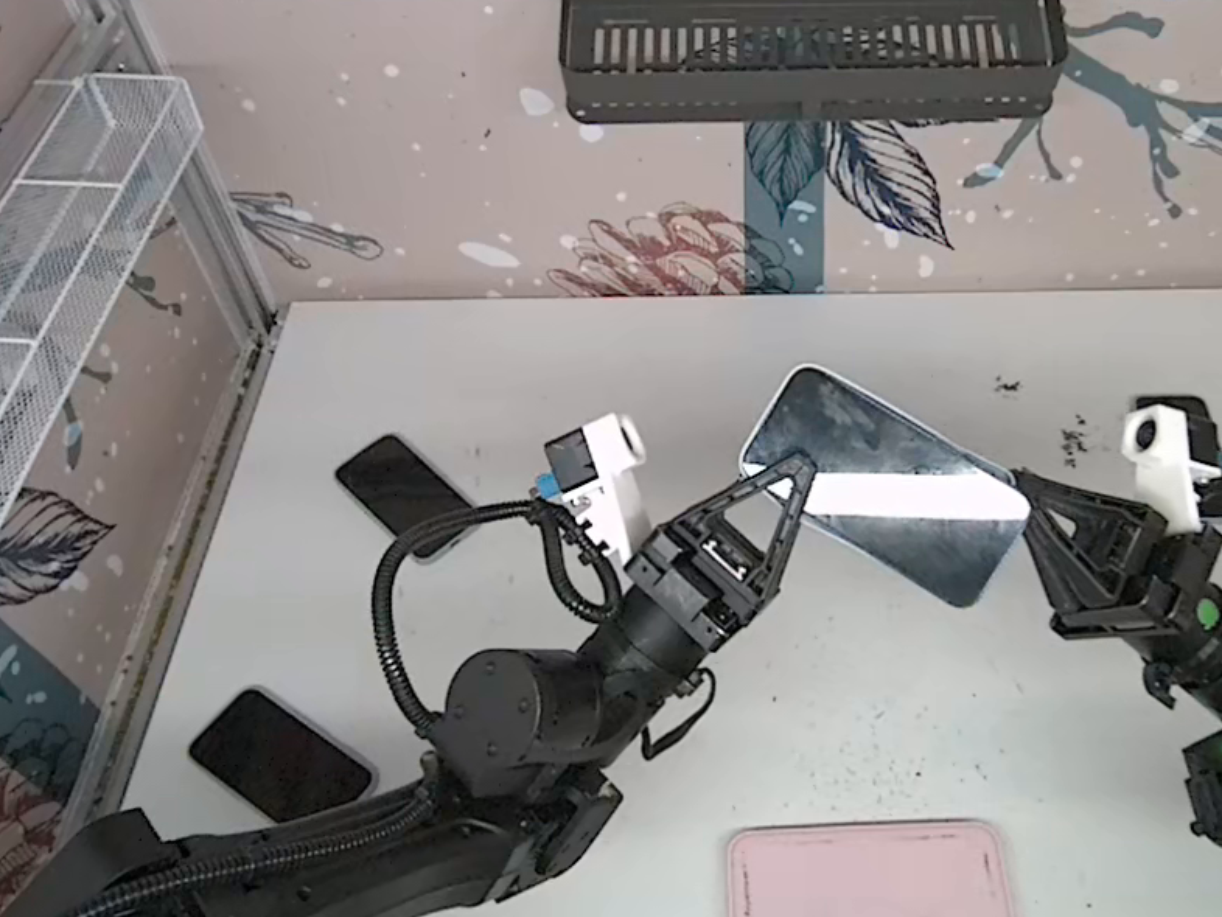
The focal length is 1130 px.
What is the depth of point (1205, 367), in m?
1.20
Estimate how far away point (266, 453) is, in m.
1.14
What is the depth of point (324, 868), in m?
0.50
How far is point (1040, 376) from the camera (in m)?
1.19
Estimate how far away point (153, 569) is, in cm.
108.7
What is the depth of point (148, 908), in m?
0.47
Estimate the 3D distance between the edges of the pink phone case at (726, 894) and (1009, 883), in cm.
20.5
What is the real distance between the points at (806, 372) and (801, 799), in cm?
43.1
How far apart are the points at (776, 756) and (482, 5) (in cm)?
71.4
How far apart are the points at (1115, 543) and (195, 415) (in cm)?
96.6
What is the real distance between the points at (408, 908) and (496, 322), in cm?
80.9
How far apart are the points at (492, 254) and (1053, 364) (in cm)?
62.2
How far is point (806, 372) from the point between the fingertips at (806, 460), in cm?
4.8
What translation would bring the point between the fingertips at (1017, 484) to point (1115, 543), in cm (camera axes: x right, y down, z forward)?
5.5, 3.3, 0.1
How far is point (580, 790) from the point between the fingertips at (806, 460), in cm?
21.6
